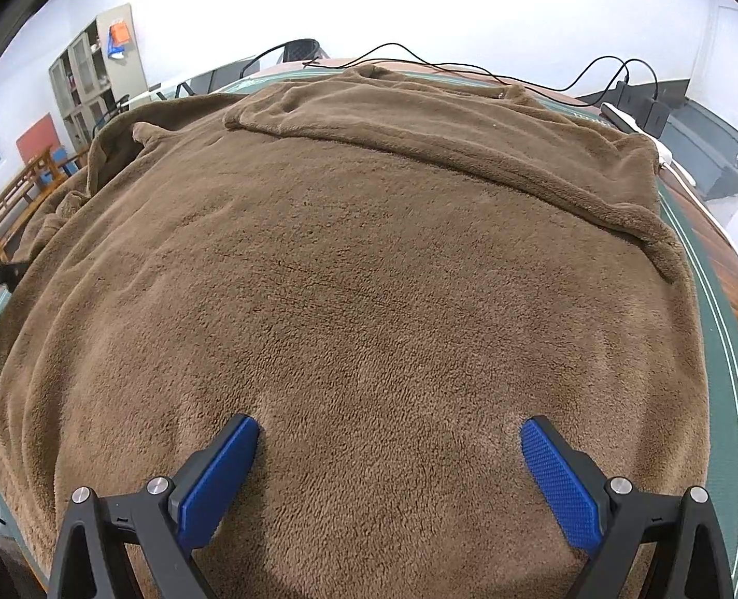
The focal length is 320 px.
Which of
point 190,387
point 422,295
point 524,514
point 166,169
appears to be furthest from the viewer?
point 166,169

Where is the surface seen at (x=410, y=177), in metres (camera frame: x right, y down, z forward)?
(0.026, -0.080, 0.196)

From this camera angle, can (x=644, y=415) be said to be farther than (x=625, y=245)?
No

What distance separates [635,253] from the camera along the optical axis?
0.154 metres

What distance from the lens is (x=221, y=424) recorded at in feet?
0.334

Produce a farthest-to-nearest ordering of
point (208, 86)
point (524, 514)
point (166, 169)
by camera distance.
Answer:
1. point (208, 86)
2. point (166, 169)
3. point (524, 514)

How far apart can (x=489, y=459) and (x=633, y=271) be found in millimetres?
151

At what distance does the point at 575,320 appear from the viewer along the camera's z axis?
12.6 centimetres

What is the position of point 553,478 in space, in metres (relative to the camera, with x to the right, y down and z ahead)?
(0.054, 0.052, 0.071)

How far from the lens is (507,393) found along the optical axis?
0.107 meters

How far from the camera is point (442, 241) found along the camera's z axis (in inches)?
6.17

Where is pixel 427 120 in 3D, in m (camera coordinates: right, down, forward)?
(0.048, -0.158, 0.245)

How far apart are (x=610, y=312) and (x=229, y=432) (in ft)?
0.578

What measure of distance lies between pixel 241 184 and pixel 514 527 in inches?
9.56

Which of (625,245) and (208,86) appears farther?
(208,86)

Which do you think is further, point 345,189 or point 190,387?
point 345,189

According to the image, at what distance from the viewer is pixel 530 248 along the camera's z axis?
0.507 ft

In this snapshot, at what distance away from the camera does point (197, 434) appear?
0.099m

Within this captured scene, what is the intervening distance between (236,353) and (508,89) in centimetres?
42.5

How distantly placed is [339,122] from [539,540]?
0.970 ft

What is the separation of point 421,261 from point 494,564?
12.9 cm

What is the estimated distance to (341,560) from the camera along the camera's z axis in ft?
0.239

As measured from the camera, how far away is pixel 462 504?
83 mm
